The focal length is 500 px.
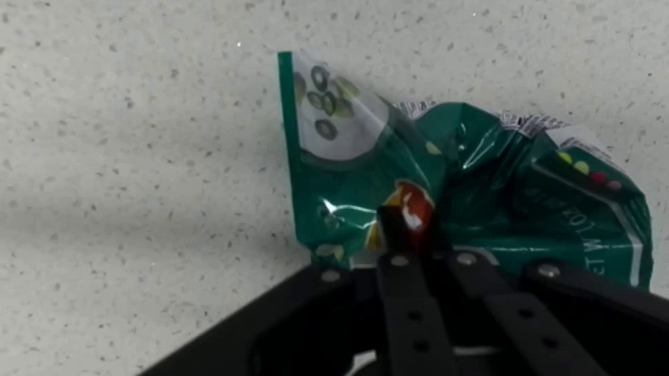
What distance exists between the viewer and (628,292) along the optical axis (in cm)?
11.1

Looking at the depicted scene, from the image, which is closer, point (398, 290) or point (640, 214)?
point (398, 290)

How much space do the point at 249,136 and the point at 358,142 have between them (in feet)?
0.186

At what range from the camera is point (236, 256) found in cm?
21.8

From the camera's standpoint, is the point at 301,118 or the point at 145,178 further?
the point at 145,178

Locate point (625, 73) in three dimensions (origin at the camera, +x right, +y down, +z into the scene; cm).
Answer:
(12.1, -4.8, 21.1)

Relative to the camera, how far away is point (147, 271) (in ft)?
0.698

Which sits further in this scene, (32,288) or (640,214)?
(32,288)

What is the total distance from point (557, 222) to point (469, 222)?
2.6 centimetres

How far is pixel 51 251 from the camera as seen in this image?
20.1 cm

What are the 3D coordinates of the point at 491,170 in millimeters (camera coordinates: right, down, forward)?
(49, -6, 156)

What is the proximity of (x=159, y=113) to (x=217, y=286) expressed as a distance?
0.083m

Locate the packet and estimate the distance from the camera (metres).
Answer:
(562, 218), 0.153 metres

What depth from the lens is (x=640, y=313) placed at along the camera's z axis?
104 mm

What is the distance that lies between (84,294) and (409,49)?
0.171 m

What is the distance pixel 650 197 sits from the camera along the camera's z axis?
9.51 inches

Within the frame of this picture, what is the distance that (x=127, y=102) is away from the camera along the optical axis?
181mm

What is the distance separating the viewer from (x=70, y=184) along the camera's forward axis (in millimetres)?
190
